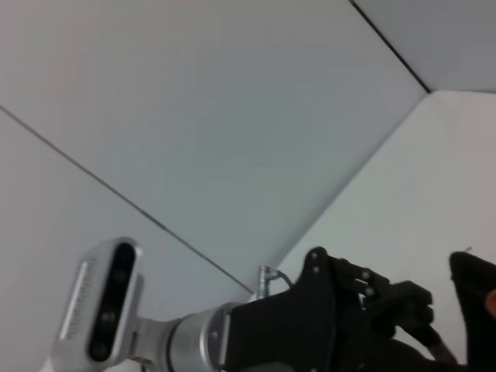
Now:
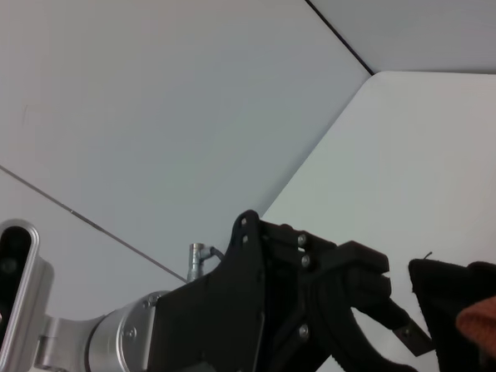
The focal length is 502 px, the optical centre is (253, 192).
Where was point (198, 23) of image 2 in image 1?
[264, 42]
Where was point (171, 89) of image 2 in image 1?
[235, 102]
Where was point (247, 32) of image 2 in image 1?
[309, 51]
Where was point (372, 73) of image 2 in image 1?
[429, 92]
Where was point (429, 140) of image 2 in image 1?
[483, 159]
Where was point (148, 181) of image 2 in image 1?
[210, 186]
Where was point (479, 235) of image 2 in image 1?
out of view
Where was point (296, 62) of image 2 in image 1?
[355, 79]
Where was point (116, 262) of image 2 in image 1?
[177, 260]
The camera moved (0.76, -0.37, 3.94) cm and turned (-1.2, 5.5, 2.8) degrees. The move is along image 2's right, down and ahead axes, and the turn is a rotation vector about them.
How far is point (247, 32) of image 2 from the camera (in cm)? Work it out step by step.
Same point in image 1: (309, 51)
Lens distortion: small
With the camera's turn undone = (309, 51) rotated by (1.2, -5.5, -2.8) degrees = (254, 39)
Disparity in x = 254 − 247 = 7 px, too small to triangulate
Depth by eye ≈ 66.5 cm
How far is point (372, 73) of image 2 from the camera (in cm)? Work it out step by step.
Same point in image 1: (429, 92)
Lens distortion: small
With the camera's turn undone = (429, 92) rotated by (1.2, -5.5, -2.8) degrees = (372, 77)
Disparity in y = 77 − 73 = 4 px, too small to triangulate
Depth by eye ≈ 73.7 cm
